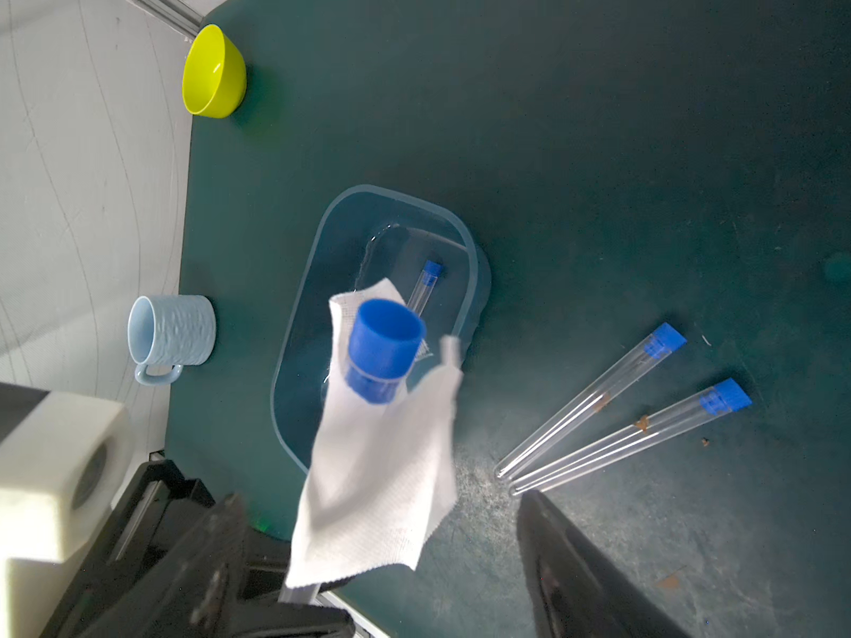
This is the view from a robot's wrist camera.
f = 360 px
### How far is the test tube at column 657, row 346 beyond where the jaws currently end, along the gripper axis? Roughly is fine.
14 cm forward.

### If I wanted my jaws lined up with the test tube at column 657, row 346, how far would I slide sideways? Roughly is fine.
It's 18 cm to the right.

